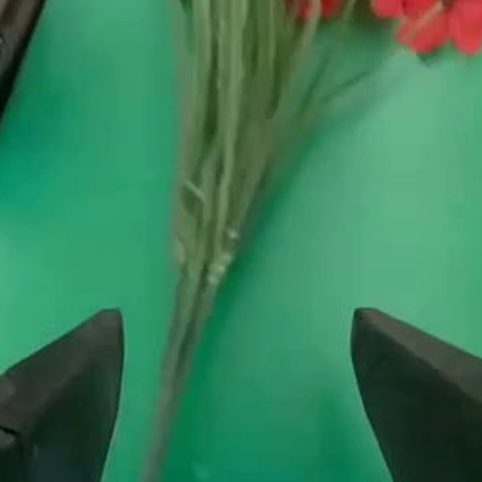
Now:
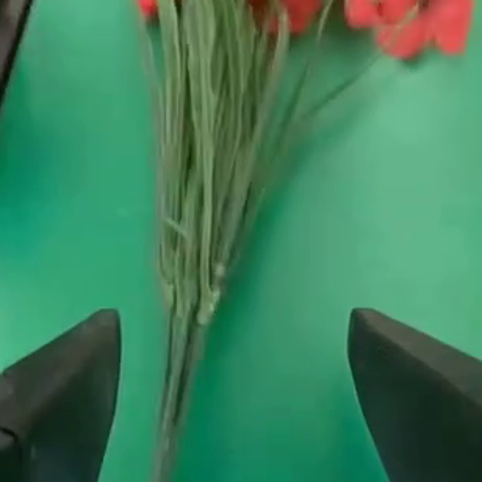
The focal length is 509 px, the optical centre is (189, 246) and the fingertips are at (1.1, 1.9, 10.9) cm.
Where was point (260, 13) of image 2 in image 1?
out of view
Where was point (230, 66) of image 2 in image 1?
[260, 41]
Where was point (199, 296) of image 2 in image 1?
[211, 258]
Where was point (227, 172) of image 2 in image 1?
[247, 143]
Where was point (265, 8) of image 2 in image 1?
out of view
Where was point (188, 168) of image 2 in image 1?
[210, 133]
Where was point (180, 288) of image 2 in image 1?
[193, 250]
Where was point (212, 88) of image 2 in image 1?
[241, 57]
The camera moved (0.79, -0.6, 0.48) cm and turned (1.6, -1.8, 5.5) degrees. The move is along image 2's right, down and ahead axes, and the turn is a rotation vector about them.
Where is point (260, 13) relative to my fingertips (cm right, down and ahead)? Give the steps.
Match in image 1: out of view, so can't triangulate
Depth ≈ 17.0 cm
Right of the camera = (x − centre x) × depth / focal length = (260 − 189) × 17.0 / 509 = 2.4 cm
Down from the camera = (y − centre y) × depth / focal length = (13 − 246) × 17.0 / 509 = -7.8 cm
Offset = (right, down, depth) − fingertips = (2.4, -7.8, 17.0) − (1.1, 1.9, 10.9) = (1.3, -9.7, 6.1) cm
Would the fingertips close on that exact spot? no
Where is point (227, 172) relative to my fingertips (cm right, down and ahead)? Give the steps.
Match in image 1: (247, 143)
Lens distortion: small
Without the rotation = (247, 143) rotated by (-1.6, 1.8, -5.5) degrees = (253, 152)
Shift in x = 253 − 227 = 26 px
Pixels from centre = 253 − 189 = 64 px
Depth = (focal length × move right − pixels from centre × move ahead) / shift = (509 × 0.79 − 64 × 0.48) / 26 = (402.11 − 30.72) / 26 = 371.39 / 26 = 14.3 cm
Right of the camera = (x − centre x) × depth / focal length = (227 − 189) × 14.3 / 509 = 1.1 cm
Down from the camera = (y − centre y) × depth / focal length = (172 − 246) × 14.3 / 509 = -2.1 cm
Offset = (right, down, depth) − fingertips = (1.1, -2.1, 14.3) − (1.1, 1.9, 10.9) = (0.0, -4.0, 3.4) cm
Would the fingertips close on that exact spot? no
